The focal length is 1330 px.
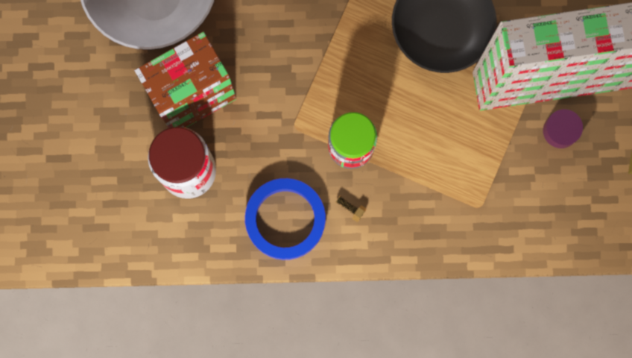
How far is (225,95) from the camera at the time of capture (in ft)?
5.557

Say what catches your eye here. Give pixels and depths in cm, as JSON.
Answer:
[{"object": "bowl", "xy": [443, 32], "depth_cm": 175.5}, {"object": "jar", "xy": [352, 140], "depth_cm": 164.3}]

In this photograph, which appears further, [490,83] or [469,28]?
[469,28]

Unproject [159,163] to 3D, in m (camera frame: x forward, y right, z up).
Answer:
(1.590, -0.188, 0.018)

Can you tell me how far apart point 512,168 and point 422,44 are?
7.97 inches

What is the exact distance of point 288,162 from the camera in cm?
174.0

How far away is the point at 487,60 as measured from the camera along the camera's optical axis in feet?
5.292

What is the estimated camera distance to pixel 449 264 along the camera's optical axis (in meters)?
1.723

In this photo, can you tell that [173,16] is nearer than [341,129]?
No

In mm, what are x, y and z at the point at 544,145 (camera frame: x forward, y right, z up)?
(1743, 300, 44)

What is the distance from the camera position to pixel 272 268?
172.2cm

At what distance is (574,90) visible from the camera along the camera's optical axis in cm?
169.9

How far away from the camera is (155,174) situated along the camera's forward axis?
1607 millimetres

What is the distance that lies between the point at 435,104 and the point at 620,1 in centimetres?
28.5

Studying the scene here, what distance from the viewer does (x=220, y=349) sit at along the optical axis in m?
2.463

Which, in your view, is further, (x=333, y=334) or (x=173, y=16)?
(x=333, y=334)

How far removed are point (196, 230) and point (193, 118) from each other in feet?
0.478

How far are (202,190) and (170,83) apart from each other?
0.173 meters
